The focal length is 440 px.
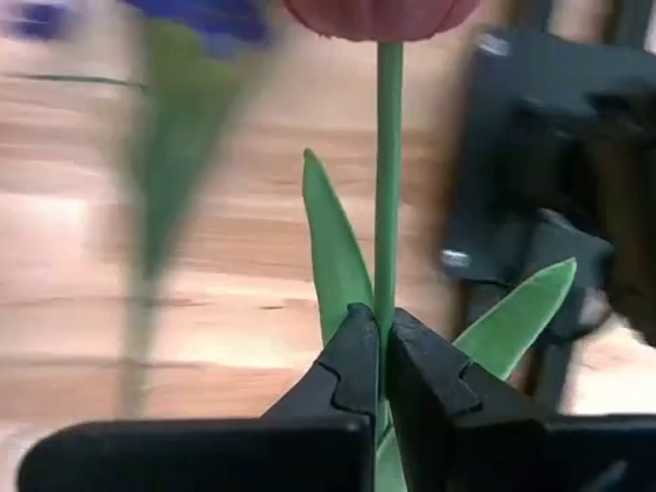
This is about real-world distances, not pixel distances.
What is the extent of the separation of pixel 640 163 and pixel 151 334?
0.799 ft

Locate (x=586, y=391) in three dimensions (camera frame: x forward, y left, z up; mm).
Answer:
(277, -167, -94)

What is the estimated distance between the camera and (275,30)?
228mm

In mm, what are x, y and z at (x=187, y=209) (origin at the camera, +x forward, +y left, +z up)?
(243, 76, 20)

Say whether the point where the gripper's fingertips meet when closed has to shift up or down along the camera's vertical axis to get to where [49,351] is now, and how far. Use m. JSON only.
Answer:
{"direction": "down", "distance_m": 0.041}

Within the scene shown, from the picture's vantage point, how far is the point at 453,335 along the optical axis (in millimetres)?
273

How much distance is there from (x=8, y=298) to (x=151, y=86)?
139 millimetres

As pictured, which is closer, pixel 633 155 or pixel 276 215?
pixel 633 155

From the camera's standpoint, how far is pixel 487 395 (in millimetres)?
62

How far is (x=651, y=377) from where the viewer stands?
0.929 ft

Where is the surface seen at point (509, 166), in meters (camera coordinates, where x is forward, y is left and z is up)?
(0.202, -0.084, 0.037)

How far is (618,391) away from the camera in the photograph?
0.280m

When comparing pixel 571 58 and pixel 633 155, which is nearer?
pixel 633 155

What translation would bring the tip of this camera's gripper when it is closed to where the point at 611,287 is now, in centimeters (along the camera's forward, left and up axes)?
(2.0, -7.0, 0.6)

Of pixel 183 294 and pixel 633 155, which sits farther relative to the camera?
pixel 183 294

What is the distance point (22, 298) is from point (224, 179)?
129 mm

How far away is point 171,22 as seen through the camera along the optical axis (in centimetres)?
22.3

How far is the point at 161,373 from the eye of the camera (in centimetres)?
26.1

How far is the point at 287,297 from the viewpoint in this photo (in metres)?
0.258

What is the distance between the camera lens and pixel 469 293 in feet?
0.822

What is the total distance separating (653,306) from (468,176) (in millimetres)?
131

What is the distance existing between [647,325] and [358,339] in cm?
9.2

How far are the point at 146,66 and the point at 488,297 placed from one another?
21.9 centimetres

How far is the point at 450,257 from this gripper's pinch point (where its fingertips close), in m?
0.141

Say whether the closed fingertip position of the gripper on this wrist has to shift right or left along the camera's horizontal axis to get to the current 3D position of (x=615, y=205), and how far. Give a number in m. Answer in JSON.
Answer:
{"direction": "right", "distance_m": 0.062}
